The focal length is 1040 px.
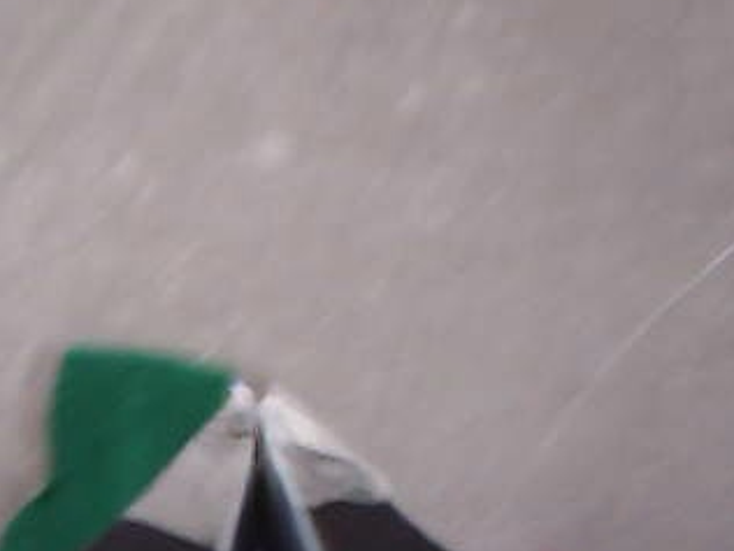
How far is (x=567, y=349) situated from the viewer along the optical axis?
0.464 metres

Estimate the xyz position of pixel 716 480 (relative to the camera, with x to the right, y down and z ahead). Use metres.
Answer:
(0.134, 0.078, 0.427)

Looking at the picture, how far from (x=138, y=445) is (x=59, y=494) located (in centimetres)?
3.2

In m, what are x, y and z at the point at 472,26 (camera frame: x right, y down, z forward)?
(0.062, -0.147, 0.623)

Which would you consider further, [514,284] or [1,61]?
[1,61]

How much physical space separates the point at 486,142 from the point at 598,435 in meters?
0.179

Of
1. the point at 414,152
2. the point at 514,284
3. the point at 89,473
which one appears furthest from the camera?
the point at 414,152

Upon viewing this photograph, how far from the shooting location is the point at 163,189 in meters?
0.508

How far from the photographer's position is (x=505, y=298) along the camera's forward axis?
1.573 feet

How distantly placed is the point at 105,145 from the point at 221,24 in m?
0.124

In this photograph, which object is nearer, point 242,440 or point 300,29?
point 242,440

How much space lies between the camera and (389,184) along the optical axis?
0.525 metres

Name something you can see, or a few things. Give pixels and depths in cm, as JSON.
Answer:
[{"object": "sponge", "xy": [108, 440], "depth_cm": 37.1}]

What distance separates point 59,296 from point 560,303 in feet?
0.735

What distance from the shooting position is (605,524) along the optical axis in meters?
0.409

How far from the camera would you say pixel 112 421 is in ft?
1.231

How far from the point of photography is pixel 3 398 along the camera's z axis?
0.418 metres

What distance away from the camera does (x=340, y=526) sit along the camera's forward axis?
96 millimetres
